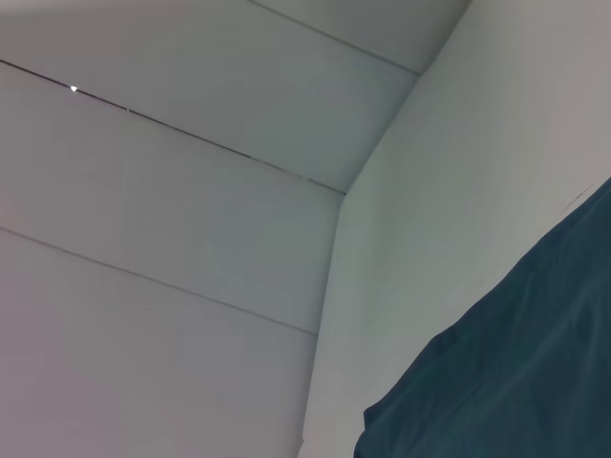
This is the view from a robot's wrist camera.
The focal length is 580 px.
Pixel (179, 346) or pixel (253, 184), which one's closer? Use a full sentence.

Between pixel (253, 184) and pixel (179, 346), the one more in the foreground is pixel (179, 346).

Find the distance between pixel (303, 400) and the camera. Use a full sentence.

From the viewpoint of this photo, pixel (303, 400) is 108.0 centimeters away.

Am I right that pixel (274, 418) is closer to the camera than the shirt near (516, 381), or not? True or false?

False

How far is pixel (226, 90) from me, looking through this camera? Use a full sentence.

The depth of pixel (226, 90) is 120.8 centimeters.

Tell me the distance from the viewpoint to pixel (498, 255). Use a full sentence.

From the lens, pixel (498, 255) is about 56.6 centimeters away.

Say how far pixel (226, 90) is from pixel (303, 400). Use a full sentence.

The distance separating pixel (226, 90) and pixel (303, 400) is roughly 64.3 centimeters.

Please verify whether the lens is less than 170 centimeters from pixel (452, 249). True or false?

True

